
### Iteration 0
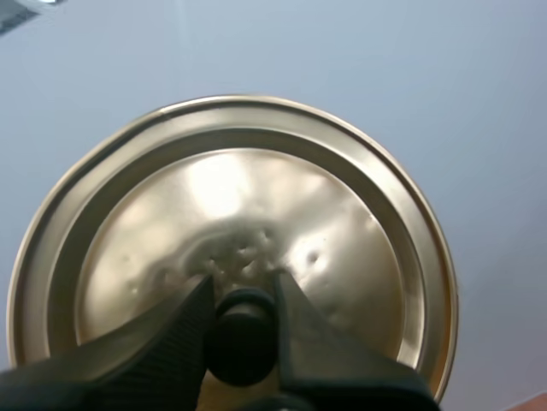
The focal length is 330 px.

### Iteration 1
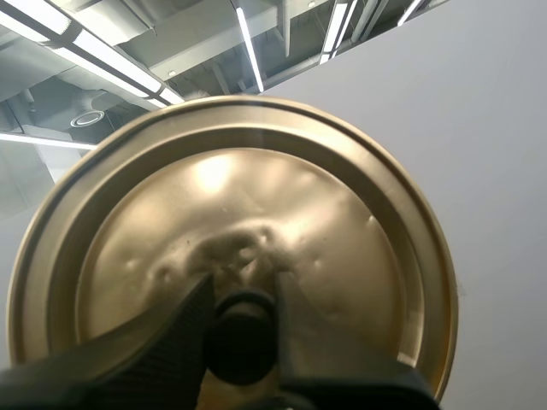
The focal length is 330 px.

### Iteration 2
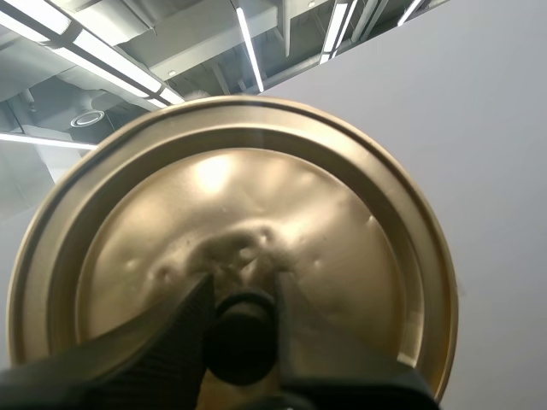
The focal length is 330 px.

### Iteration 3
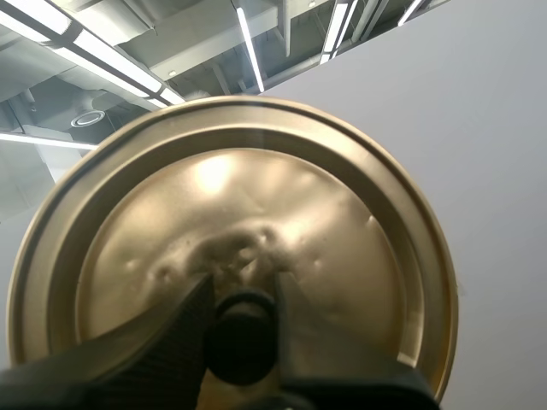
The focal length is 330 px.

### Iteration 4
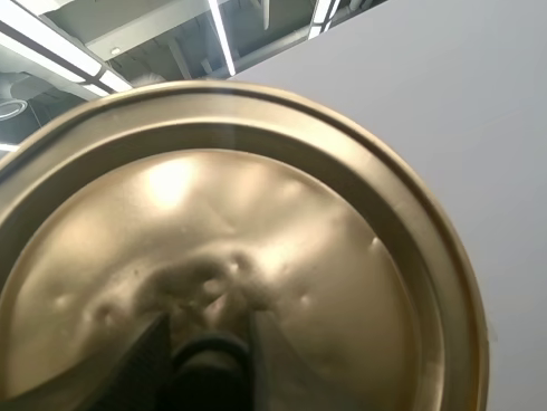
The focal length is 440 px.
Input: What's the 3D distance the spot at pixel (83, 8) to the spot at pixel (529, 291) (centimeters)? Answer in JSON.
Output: {"estimate_cm": 272.6}
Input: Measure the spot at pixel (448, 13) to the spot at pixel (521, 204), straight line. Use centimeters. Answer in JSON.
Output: {"estimate_cm": 23.4}
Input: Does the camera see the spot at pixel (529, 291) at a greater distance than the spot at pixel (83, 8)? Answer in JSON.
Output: {"estimate": false}
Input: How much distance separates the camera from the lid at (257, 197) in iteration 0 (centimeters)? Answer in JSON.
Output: {"estimate_cm": 14.5}
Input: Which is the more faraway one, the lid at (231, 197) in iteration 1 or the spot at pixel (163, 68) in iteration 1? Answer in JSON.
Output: {"estimate": "spot at pixel (163, 68) in iteration 1"}
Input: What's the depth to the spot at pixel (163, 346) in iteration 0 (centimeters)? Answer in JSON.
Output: {"estimate_cm": 7.9}
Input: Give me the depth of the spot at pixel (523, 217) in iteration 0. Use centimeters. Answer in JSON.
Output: {"estimate_cm": 46.0}
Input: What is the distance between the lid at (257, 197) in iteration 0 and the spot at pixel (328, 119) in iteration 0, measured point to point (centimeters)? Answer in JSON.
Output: {"estimate_cm": 4.6}
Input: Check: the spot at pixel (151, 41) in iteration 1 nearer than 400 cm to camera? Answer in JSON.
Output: {"estimate": true}
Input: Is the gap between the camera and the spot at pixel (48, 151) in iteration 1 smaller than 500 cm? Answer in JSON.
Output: {"estimate": true}
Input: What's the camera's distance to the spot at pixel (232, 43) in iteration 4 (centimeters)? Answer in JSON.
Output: {"estimate_cm": 370.6}
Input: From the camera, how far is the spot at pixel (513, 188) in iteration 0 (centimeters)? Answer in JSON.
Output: {"estimate_cm": 44.0}
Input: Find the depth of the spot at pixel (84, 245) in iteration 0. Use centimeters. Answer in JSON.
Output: {"estimate_cm": 14.0}
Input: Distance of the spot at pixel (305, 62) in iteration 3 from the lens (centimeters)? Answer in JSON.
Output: {"estimate_cm": 382.0}
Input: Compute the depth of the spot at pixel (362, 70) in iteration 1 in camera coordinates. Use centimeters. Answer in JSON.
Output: {"estimate_cm": 50.2}
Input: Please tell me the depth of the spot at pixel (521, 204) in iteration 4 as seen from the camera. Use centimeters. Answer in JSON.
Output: {"estimate_cm": 46.3}
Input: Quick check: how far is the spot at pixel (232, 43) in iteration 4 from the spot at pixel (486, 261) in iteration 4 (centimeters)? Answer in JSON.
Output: {"estimate_cm": 360.0}
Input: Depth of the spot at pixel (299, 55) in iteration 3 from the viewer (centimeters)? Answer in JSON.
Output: {"estimate_cm": 373.6}
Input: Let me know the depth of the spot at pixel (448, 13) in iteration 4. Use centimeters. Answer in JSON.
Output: {"estimate_cm": 51.4}
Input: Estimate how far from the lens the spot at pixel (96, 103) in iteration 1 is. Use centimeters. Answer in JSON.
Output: {"estimate_cm": 212.3}
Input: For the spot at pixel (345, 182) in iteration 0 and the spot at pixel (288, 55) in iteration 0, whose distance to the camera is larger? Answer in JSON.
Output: {"estimate": "spot at pixel (288, 55) in iteration 0"}
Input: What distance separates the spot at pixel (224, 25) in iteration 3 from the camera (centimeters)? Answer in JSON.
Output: {"estimate_cm": 256.6}
